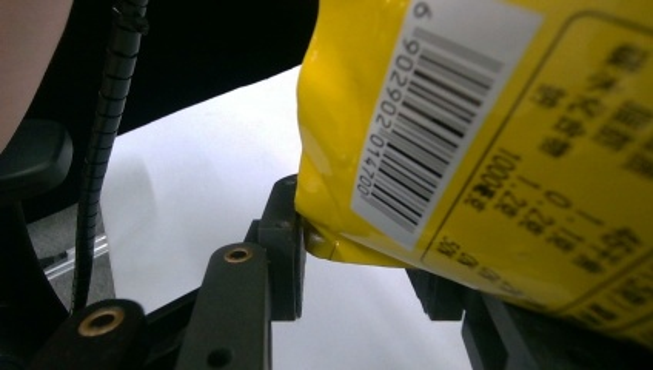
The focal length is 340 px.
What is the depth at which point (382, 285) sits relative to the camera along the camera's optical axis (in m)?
0.216

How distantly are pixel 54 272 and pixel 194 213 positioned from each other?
113.3 centimetres

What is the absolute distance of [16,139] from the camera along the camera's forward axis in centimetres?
25.5

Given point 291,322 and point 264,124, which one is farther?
point 264,124

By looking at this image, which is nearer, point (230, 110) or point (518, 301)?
point (518, 301)

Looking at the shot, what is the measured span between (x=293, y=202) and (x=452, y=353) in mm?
150

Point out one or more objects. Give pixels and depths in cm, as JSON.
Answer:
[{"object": "bag", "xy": [476, 131], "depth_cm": 4.8}]

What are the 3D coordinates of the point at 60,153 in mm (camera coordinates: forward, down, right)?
(253, -24, -202)

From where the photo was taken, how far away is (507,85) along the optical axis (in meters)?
0.043

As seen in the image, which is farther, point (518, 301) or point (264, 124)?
point (264, 124)

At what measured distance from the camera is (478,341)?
0.245 feet

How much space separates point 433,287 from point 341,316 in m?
0.132

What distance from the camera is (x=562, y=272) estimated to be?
5.8cm

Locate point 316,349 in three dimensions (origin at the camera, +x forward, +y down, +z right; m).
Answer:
(0.194, 0.096, -0.005)

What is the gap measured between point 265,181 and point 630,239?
271 millimetres

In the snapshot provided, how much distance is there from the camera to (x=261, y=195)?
0.287 meters

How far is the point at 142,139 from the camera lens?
364 millimetres

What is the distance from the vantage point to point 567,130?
0.136ft
